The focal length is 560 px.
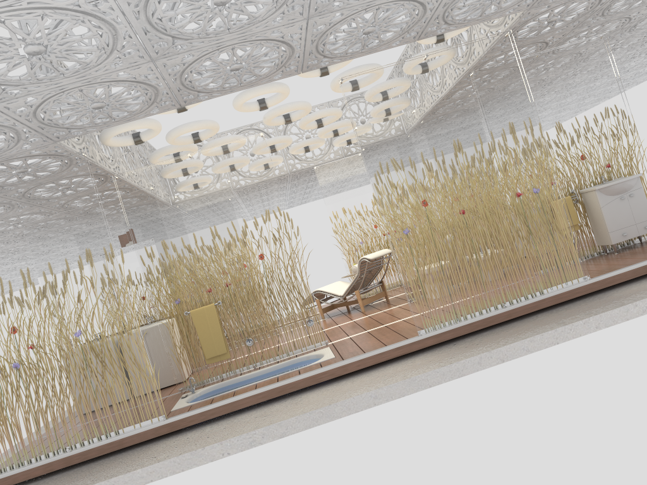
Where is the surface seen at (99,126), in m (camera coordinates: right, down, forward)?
(-2.09, -1.08, 5.24)

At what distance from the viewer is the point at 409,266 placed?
17.7ft

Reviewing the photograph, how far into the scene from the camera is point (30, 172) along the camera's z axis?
5149mm

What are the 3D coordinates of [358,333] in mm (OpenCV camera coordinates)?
(419, 1082, 6689)

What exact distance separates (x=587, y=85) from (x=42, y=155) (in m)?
6.29

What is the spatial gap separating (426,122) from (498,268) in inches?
62.5

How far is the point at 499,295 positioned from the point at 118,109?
394cm

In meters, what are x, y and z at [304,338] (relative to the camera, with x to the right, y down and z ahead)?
(-0.22, 1.12, 6.53)

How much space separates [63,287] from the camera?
513cm

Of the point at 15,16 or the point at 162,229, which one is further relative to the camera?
the point at 162,229

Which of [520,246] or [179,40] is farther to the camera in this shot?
[520,246]

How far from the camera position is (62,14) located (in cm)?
323

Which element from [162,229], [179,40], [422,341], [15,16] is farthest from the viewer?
[162,229]

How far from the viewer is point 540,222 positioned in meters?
5.51

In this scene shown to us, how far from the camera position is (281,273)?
6.53 metres

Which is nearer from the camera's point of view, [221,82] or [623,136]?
[221,82]

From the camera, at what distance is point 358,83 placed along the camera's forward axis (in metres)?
5.42

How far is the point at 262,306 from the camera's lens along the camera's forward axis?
21.3 feet

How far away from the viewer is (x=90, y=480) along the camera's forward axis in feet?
15.0

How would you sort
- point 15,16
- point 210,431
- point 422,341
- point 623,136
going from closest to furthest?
point 15,16 < point 210,431 < point 422,341 < point 623,136

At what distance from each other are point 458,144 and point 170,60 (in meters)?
2.79

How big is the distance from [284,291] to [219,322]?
32.1 inches

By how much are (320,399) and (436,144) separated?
8.66ft
